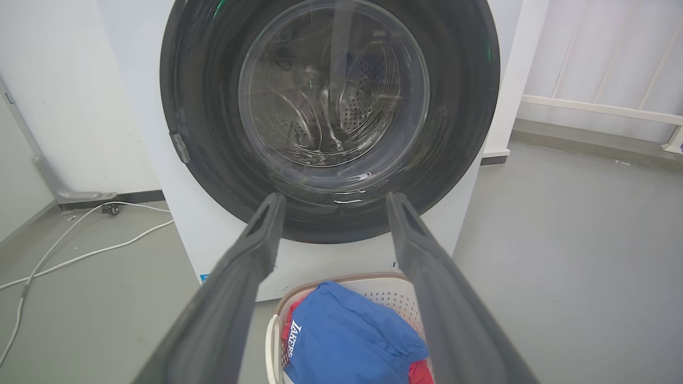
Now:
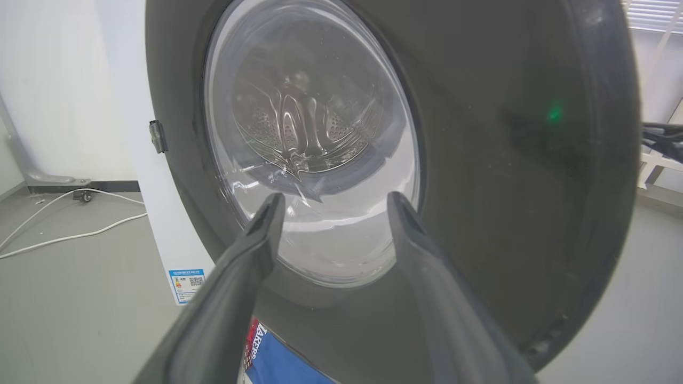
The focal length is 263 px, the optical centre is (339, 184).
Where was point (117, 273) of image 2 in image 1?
[150, 281]
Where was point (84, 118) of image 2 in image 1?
[104, 133]
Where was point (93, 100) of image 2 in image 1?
[111, 115]
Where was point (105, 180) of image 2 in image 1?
[130, 191]
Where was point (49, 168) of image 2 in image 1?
[77, 185]
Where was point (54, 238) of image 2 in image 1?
[88, 251]
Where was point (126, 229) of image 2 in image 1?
[154, 238]
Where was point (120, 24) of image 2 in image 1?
[130, 35]
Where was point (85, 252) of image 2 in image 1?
[118, 262]
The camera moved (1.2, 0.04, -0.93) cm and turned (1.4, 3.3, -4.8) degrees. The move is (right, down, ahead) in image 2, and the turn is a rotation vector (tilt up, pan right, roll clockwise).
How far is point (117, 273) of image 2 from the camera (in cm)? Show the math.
Match in image 1: (150, 281)
Lens distortion: small
Without the rotation = (150, 281) rotated by (-1.4, -3.3, 4.8) degrees = (116, 275)
Shift in y = 275 - 273 = 2 px, too small to triangulate
Depth by eye ≈ 70.6 cm
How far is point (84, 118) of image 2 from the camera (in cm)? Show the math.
Match in image 1: (104, 133)
Lens distortion: too large to triangulate
Depth by eye ≈ 88.1 cm
